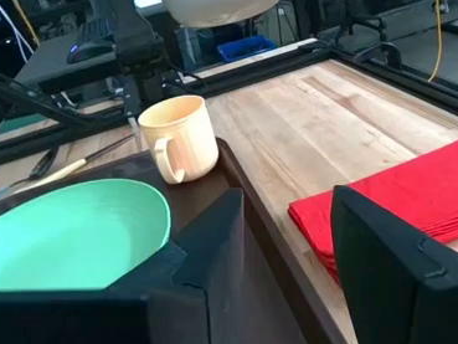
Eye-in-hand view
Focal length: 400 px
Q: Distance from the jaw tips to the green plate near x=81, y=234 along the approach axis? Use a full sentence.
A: The axial distance from the jaws to the green plate is 29.7 centimeters.
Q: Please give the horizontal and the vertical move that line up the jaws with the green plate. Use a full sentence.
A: For a straight-on approach to the green plate, shift the end effector 20.3 centimeters to the left and 21.5 centimeters down.
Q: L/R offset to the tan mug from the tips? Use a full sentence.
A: The left/right displacement of the tan mug relative to the tool tip is 9.3 centimeters to the left.
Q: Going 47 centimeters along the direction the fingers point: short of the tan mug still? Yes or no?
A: no
